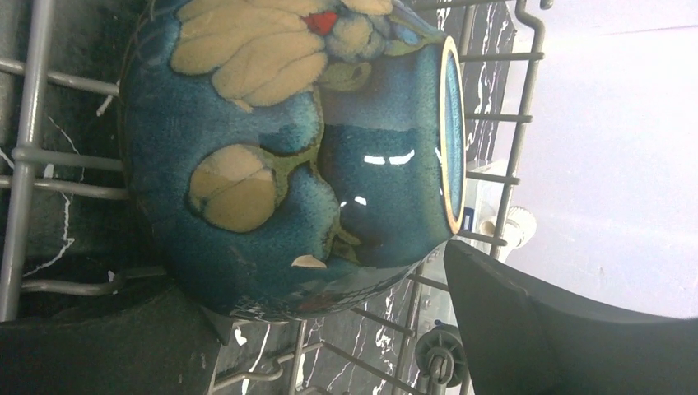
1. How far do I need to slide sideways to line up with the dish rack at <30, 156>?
78 millimeters left
